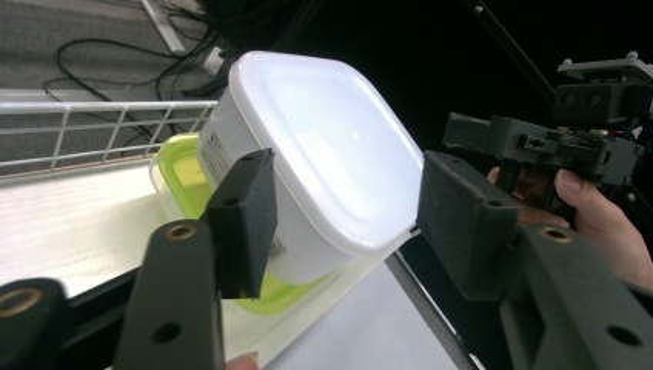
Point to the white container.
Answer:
(324, 154)

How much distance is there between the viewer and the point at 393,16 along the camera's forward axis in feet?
4.400

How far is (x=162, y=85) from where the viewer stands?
1393mm

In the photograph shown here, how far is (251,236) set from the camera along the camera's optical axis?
0.081 meters

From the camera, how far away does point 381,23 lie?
137.1cm

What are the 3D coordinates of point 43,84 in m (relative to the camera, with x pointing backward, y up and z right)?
(-1.074, 0.328, -0.916)

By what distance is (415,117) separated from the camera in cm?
142.8

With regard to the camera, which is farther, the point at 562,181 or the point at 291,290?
the point at 562,181

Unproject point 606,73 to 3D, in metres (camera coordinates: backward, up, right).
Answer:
(-0.281, 0.095, 0.237)

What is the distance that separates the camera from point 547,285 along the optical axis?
0.204 feet

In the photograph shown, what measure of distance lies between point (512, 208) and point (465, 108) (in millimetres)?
1383

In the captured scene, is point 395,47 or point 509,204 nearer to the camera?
point 509,204

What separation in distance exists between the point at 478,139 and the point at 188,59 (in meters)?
1.638

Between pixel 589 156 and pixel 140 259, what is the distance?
286mm

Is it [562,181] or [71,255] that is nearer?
[71,255]

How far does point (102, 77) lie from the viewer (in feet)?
4.024

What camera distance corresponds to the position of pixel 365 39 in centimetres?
142.0

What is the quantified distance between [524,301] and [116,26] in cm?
176.5
